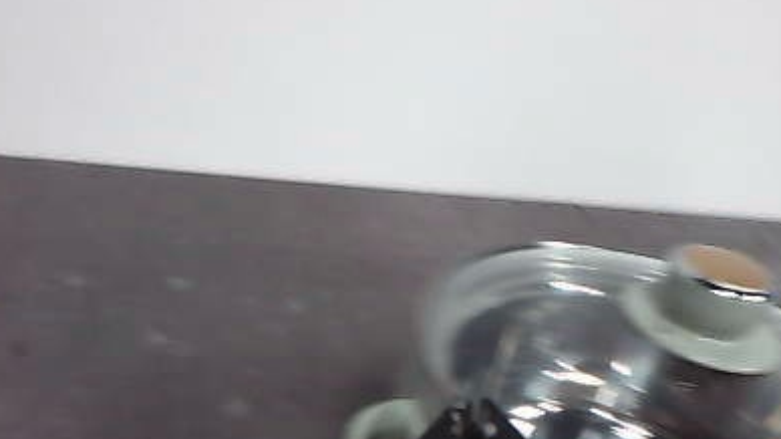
Suppose the gripper doesn't move. Would the steamer seen at (387, 435) need to move left to come in line with it? (Y/N) N.
In which vertical direction within the image would the gripper move away from the steamer seen at (387, 435)? up
